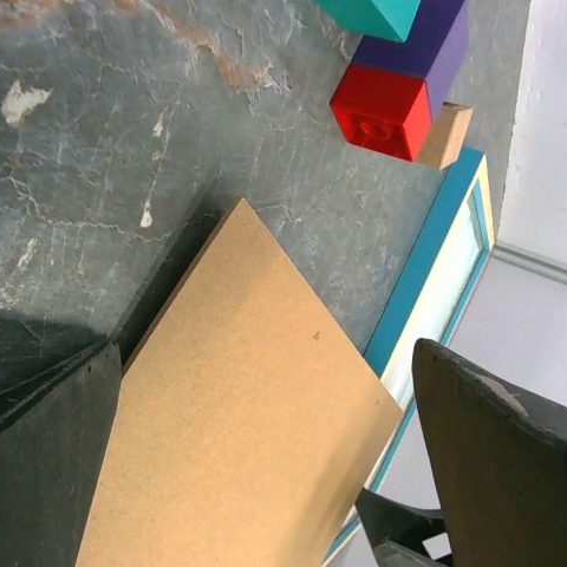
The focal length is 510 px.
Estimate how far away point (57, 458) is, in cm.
10.5
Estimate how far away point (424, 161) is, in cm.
26.9
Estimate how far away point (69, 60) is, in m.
0.10
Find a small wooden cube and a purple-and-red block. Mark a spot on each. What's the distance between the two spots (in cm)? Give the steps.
Small wooden cube: at (447, 136), depth ≈ 25.7 cm
Purple-and-red block: at (418, 62), depth ≈ 19.1 cm
Gap in the image plane ≈ 3.5 cm
Depth gap = 25.7 - 19.1 = 6.6 cm
Straight-line distance = √(gap in the image plane² + depth gap²) = √(3.5² + 6.6²) = 7.5 cm
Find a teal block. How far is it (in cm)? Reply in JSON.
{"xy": [380, 24], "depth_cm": 16.5}
